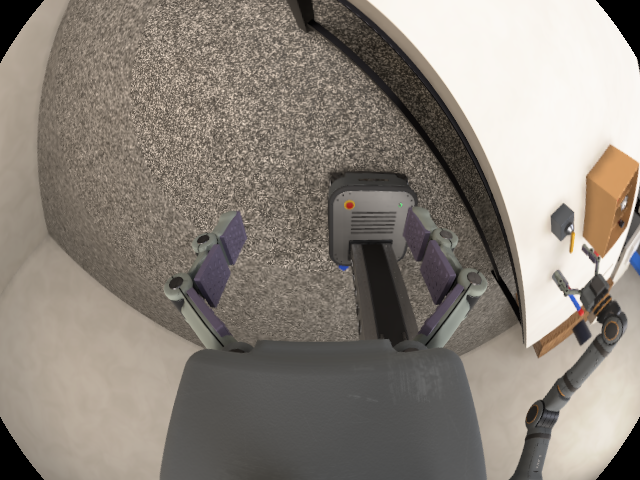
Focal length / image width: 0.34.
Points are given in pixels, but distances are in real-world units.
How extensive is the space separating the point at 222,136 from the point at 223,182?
0.27 metres

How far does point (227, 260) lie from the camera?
0.12m

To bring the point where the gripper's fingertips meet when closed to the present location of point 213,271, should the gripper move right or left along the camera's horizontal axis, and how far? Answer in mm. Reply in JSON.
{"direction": "left", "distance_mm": 55}

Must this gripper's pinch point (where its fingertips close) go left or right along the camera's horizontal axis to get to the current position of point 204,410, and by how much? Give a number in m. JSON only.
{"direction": "left", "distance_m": 0.029}

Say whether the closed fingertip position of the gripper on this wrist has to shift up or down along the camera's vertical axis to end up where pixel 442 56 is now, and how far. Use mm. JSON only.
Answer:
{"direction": "up", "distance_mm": 234}

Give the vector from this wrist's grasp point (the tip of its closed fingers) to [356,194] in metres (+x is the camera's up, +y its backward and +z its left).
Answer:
(0.180, -0.768, -0.151)

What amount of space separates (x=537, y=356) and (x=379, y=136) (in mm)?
3490

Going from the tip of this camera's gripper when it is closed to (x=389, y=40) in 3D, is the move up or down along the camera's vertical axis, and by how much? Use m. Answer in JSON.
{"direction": "up", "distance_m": 0.281}

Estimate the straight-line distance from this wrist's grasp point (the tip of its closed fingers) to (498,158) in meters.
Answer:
0.35

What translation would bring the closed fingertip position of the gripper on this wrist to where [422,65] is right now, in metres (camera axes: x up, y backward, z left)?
(0.238, -0.081, -0.144)

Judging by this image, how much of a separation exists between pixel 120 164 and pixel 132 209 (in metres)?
0.37

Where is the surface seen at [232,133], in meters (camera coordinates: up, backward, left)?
(0.538, -0.964, 0.442)

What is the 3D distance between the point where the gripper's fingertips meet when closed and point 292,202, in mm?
1104

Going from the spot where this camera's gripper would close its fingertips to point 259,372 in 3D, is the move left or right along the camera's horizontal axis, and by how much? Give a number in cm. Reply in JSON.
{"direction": "left", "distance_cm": 1.7}

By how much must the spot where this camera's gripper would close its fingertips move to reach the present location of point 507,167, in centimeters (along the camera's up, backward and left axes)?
(11.8, -13.8, -33.2)

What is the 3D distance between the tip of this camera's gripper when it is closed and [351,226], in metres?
0.88

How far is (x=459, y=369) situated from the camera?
4.0 cm

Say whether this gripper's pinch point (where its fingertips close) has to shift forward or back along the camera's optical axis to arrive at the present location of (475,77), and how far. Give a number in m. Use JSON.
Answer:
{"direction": "forward", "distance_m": 0.059}

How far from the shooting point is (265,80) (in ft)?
2.65

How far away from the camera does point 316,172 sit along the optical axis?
1103mm
